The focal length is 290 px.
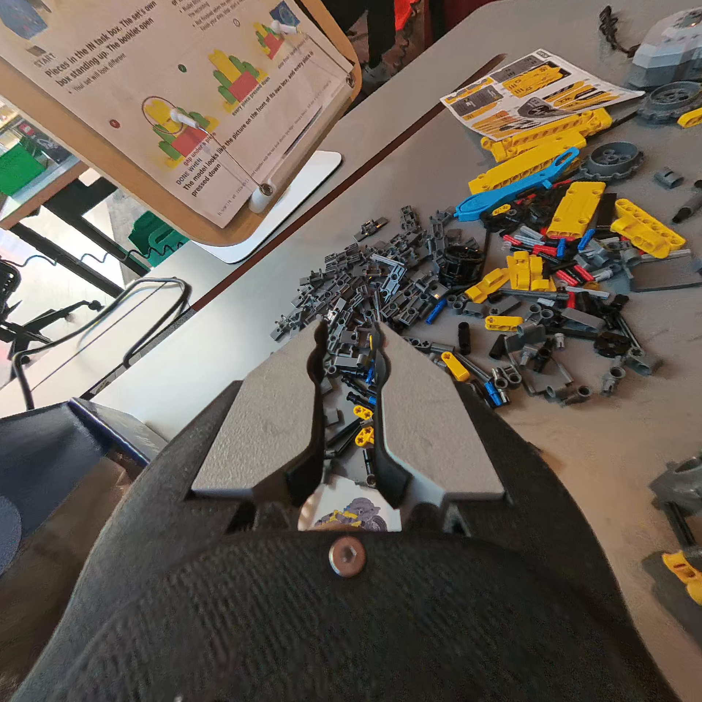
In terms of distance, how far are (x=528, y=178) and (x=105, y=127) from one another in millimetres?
347

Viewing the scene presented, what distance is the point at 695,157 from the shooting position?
221mm

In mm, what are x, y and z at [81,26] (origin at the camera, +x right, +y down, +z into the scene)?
(-205, -247, 224)

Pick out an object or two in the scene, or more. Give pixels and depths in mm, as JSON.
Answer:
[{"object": "building booklet", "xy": [532, 87], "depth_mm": 338}, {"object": "instruction sheet", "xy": [171, 95], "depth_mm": 255}, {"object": "printed sticker sheet", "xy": [349, 509], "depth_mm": 187}, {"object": "dark blue box", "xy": [57, 456], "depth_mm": 160}]

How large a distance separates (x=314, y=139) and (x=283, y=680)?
0.385 meters

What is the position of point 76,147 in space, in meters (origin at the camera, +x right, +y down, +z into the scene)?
(-0.205, -0.152, 0.220)

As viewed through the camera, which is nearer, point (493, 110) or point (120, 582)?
point (120, 582)

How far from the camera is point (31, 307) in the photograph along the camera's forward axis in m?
2.374

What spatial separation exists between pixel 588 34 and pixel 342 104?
0.304 meters

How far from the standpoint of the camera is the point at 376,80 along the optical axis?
2027 millimetres

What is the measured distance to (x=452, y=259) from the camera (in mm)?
218

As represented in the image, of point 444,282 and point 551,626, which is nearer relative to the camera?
point 551,626

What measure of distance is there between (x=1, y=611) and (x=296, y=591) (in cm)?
22.5

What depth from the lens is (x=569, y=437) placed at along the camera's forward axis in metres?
0.165

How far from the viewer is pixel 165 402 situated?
0.985 feet

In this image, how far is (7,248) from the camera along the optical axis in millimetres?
2672

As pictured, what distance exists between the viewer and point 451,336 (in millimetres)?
221

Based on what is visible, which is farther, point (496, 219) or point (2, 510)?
point (496, 219)
